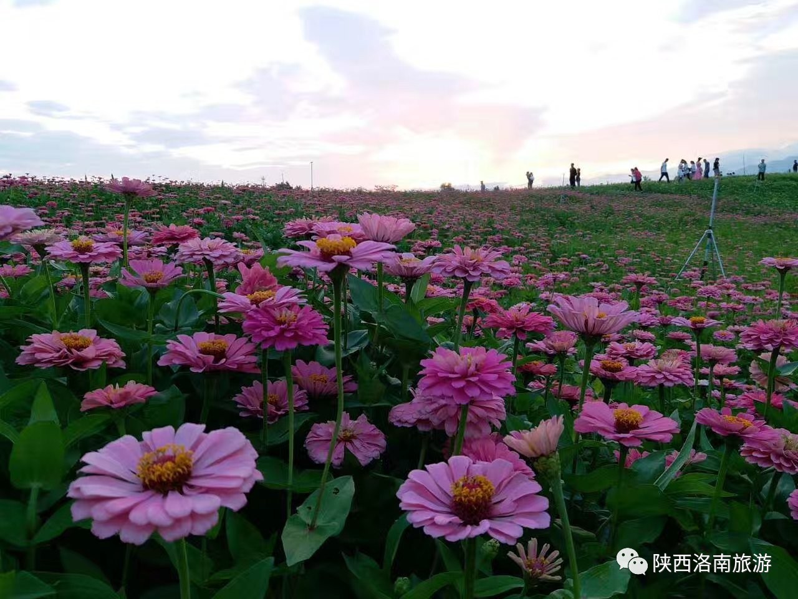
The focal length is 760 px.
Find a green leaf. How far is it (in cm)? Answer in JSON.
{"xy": [37, 457], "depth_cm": 44.8}
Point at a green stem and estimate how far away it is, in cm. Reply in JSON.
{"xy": [341, 388], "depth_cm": 47.3}
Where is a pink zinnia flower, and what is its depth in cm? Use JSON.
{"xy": [164, 482], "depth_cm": 35.3}
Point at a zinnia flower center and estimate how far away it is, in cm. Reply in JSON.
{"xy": [165, 468], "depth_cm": 35.5}
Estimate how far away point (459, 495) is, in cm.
41.6
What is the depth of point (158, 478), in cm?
35.4
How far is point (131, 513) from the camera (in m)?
0.332
